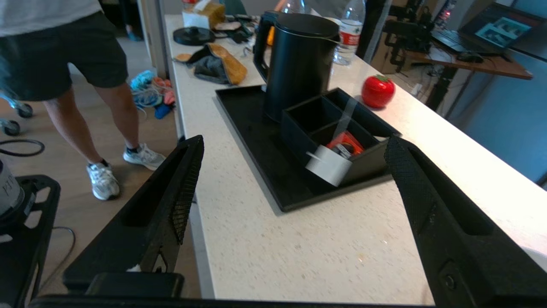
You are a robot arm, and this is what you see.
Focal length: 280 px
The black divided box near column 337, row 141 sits 461 millimeters from the camera.
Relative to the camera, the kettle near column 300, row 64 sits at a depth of 492 millimeters.
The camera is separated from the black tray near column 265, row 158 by 480 millimeters.
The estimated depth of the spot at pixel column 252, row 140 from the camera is 515 millimeters.
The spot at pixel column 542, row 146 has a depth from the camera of 1291 millimeters.
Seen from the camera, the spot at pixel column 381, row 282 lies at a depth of 326 millimeters.
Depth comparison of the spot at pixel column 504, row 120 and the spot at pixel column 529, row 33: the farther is the spot at pixel column 504, row 120.
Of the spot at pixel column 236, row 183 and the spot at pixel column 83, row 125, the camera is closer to the spot at pixel column 236, row 183.
